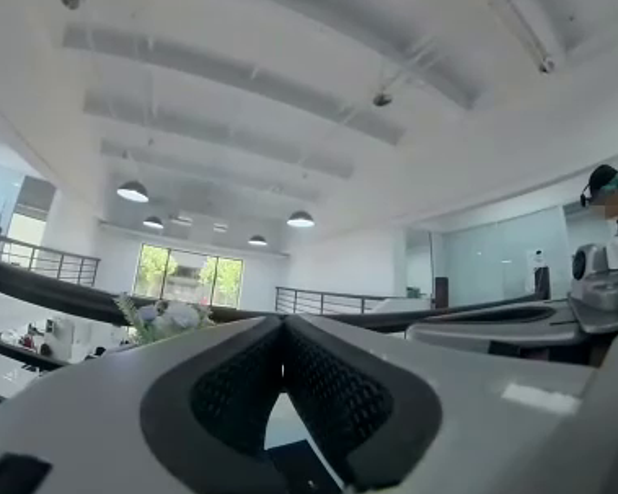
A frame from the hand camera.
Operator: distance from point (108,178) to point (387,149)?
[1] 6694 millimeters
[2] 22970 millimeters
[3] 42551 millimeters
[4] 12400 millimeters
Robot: 1
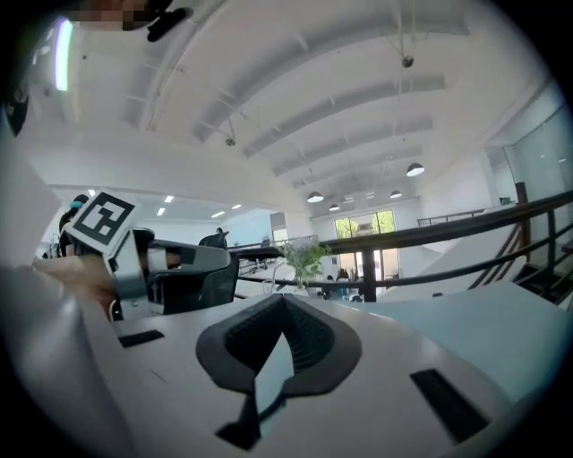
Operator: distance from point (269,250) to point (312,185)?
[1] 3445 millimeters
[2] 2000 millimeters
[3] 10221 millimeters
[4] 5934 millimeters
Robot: 4
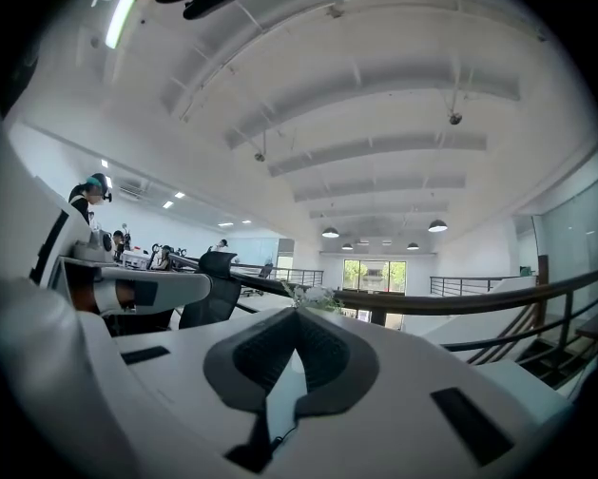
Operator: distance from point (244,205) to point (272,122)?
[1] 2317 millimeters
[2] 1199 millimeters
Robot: 1
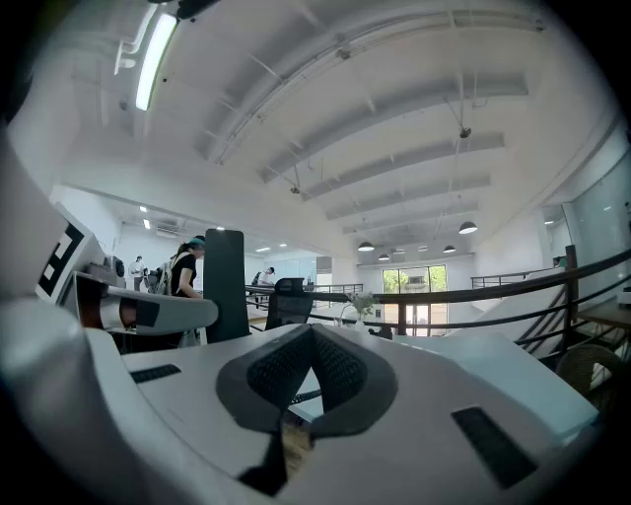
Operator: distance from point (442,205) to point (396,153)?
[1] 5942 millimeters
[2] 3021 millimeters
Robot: 2
